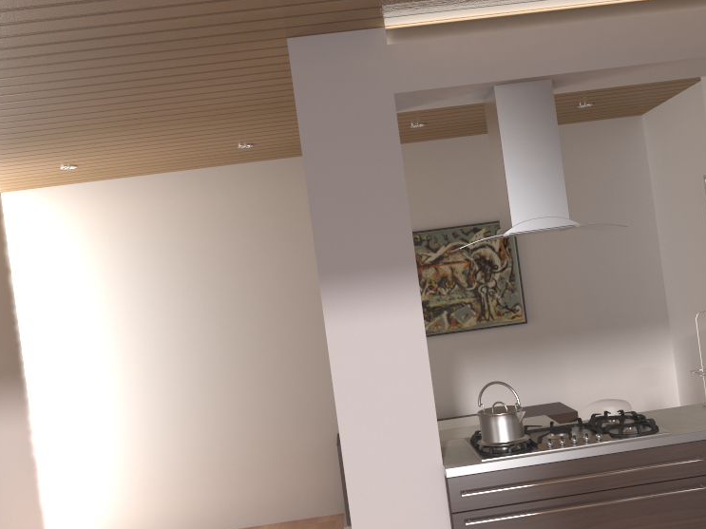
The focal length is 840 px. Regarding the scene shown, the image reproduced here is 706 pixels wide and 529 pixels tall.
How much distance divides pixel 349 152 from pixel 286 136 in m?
2.16

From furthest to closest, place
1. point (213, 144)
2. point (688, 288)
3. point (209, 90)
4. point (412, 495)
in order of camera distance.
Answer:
point (688, 288), point (213, 144), point (209, 90), point (412, 495)

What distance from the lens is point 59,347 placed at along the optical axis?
20.7 ft

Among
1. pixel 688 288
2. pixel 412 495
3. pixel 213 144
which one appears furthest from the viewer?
pixel 688 288

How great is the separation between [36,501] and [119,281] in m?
1.72

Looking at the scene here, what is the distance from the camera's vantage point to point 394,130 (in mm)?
3433

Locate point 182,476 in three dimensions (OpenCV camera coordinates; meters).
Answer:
(-1.26, 1.58, 6.29)

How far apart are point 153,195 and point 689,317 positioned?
159 inches

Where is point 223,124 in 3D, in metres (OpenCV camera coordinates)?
(-0.74, -0.80, 4.93)

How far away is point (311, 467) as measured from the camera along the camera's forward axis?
248 inches

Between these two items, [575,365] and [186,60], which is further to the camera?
[575,365]

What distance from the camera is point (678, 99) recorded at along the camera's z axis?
18.8ft

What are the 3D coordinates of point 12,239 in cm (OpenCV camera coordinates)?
(-249, -18, 633)

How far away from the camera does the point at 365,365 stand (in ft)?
11.2

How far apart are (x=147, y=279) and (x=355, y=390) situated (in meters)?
3.33

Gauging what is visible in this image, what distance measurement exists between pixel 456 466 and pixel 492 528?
11.2 inches

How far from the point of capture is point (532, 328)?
6.36 metres

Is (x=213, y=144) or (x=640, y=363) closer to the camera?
(x=213, y=144)

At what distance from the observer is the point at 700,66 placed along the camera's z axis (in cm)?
362

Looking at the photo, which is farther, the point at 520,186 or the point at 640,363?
the point at 640,363

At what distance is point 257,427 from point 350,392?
3.07m

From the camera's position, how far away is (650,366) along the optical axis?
6360 mm

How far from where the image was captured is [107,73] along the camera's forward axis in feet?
11.9
